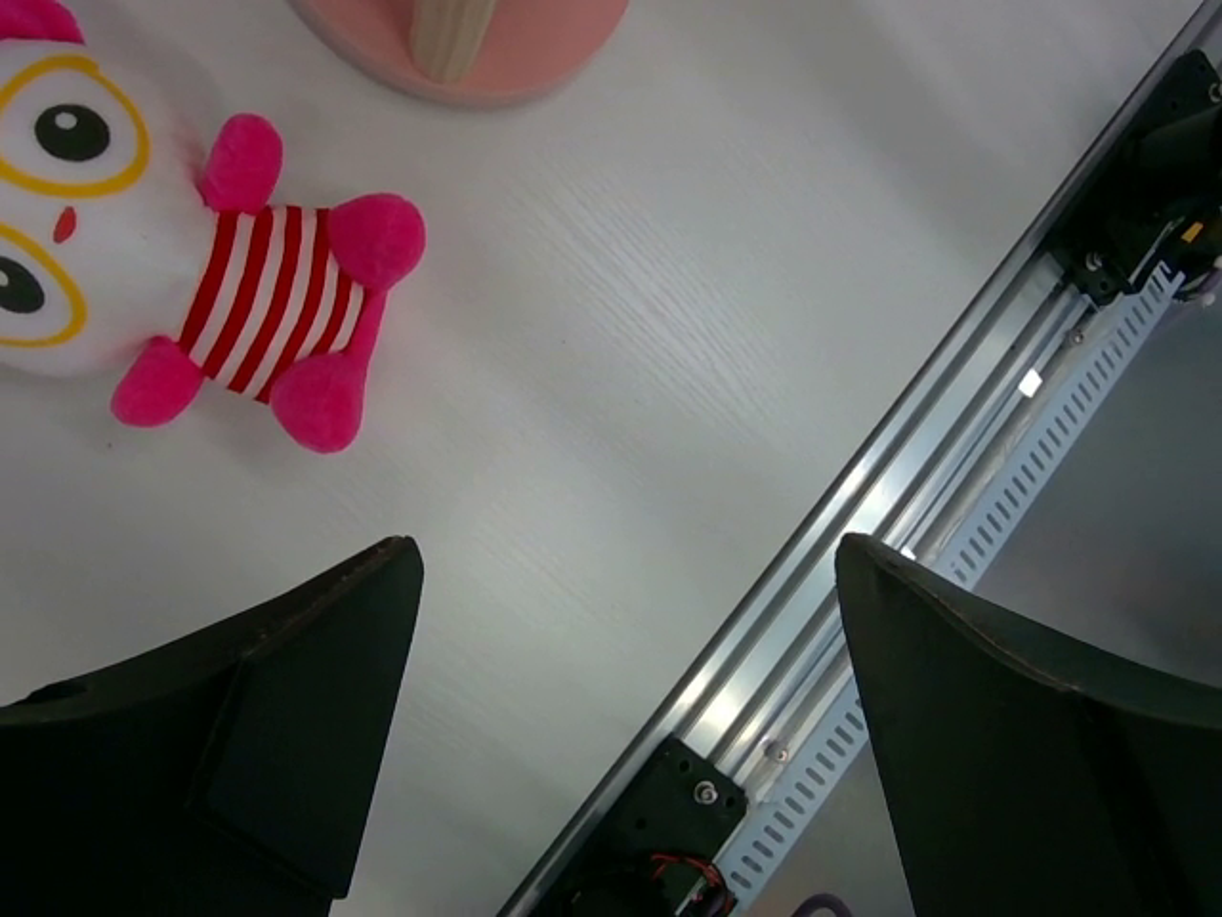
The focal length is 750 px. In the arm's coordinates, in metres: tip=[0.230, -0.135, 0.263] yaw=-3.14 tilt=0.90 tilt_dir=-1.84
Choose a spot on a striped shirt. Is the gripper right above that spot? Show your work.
Striped shirt: pixel (277, 304)
Going straight down, the gripper lands at: (476, 490)
Offset right in the picture ≈ -0.085 m
Offset up in the picture ≈ 0.078 m
Picture right, in the arm's axes = (cos(yaw), sin(yaw)) = (cos(-3.14), sin(-3.14)) = (-1.000, -0.002)
Picture up, in the arm's axes = (-sin(yaw), cos(yaw)) = (0.002, -1.000)
Move = offset right · picture right + offset up · picture up = -0.085 · (-1.000, -0.002) + 0.078 · (0.002, -1.000) = (0.085, -0.078) m
Target = tip + move = (0.230, -0.135) + (0.085, -0.078) = (0.315, -0.213) m
Distance to move = √(0.085² + (-0.078)²) = 0.115 m
Lined up (within 0.02 m)? 0.115 ≥ 0.02, so no
